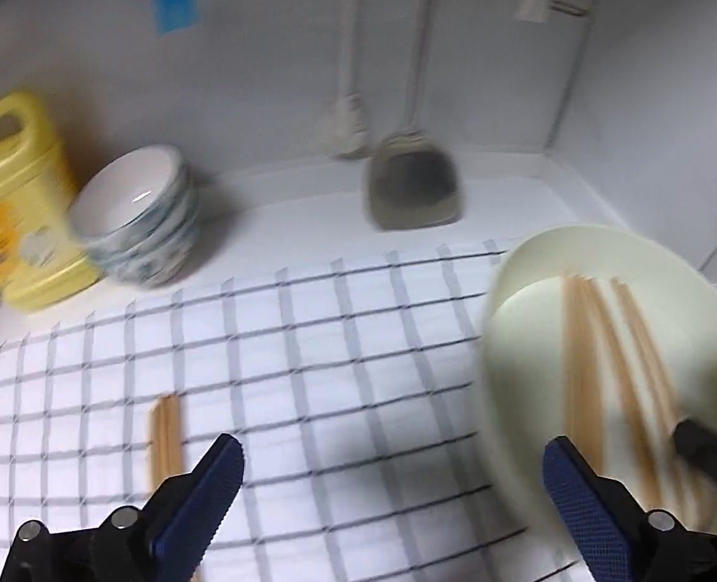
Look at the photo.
**Given 9 inches, is the point at (631,120) nearer the camera than that? Yes or no?**
no

**Compute the depth difference, the point at (374,238) minus the point at (260,286). Use inches.**
The gap is 2.6 inches.

**What is the distance between the camera and the point at (151,430)? Use inches.**
Maybe 9.6 inches.

**Depth reading at the point at (425,112)? Use inches.**
I'd estimate 15.3 inches.

**I want to know how far the point at (631,120) is from the point at (260,286). Use inches.**
It comes to 16.3 inches.

**Checking: how far is the point at (183,349) from my camera right now? Use inches.**
It's 11.3 inches away.

**Give me the range from the camera to the point at (192,87). Use inches.**
11.9 inches or so.

